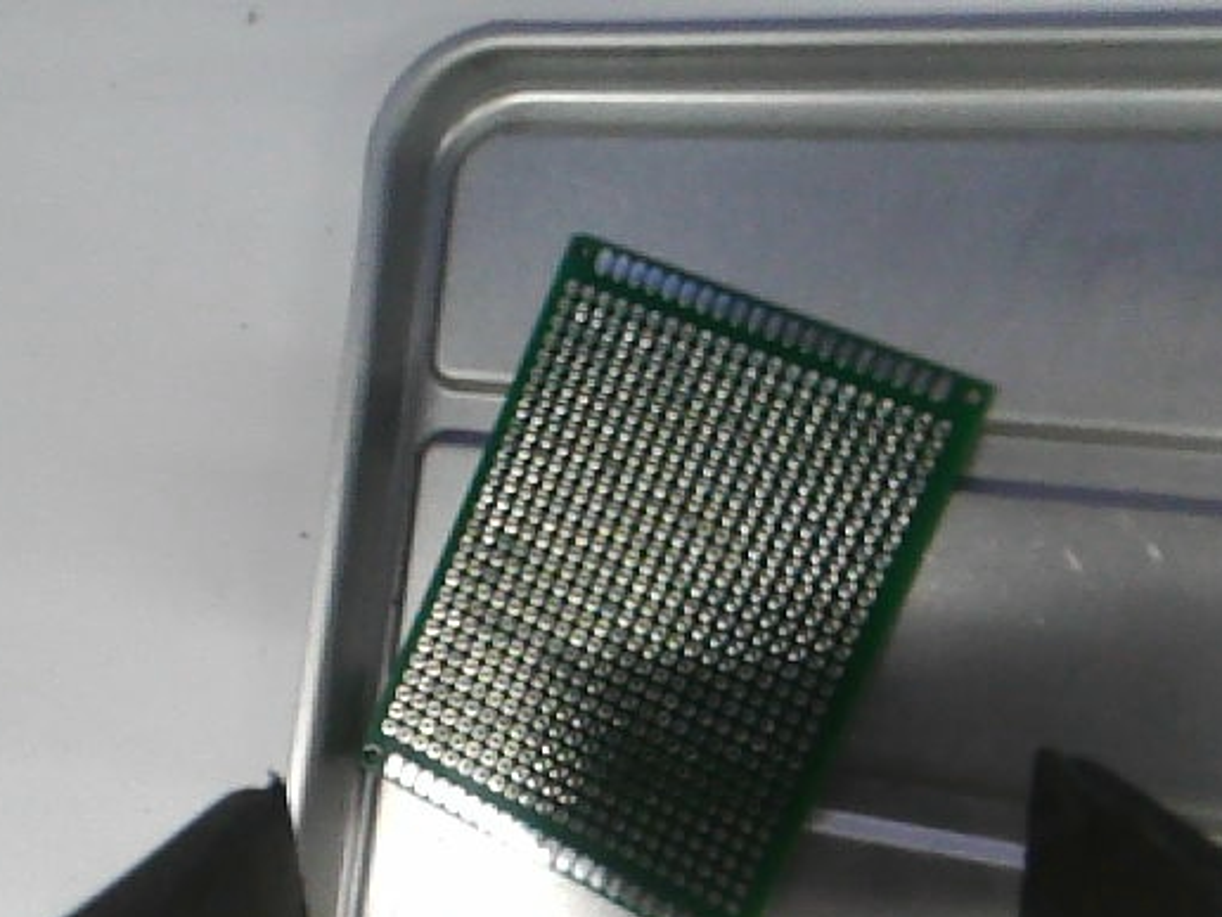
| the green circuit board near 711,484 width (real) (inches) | 2.4 |
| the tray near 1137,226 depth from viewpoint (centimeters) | 14.5 |
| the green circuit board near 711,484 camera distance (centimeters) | 15.7 |
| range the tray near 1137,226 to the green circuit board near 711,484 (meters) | 0.062 |
